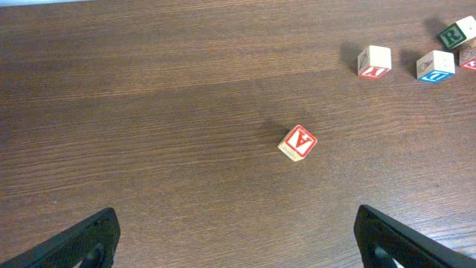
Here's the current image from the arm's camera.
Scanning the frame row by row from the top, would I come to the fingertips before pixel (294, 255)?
yep
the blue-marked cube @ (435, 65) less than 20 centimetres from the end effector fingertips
nope
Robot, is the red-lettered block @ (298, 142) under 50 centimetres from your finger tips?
yep
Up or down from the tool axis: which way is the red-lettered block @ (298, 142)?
down
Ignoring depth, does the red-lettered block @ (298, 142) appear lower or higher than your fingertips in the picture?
higher
